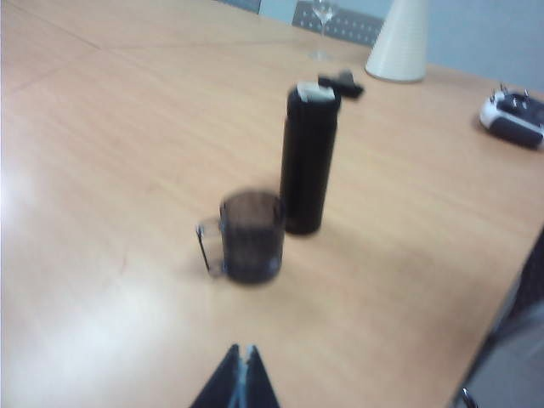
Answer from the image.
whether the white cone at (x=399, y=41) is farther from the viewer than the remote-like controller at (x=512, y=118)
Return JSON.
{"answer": true}
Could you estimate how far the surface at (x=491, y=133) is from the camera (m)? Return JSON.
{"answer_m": 0.823}
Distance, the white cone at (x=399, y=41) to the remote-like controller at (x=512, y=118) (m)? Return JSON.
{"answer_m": 0.370}
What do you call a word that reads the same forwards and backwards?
A palindrome
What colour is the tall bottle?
Black
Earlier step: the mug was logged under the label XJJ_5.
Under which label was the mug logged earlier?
XJJ_5
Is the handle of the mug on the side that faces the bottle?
No, it's on the opposite side.
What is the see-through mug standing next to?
The mug is next to a tall bottle on the table.
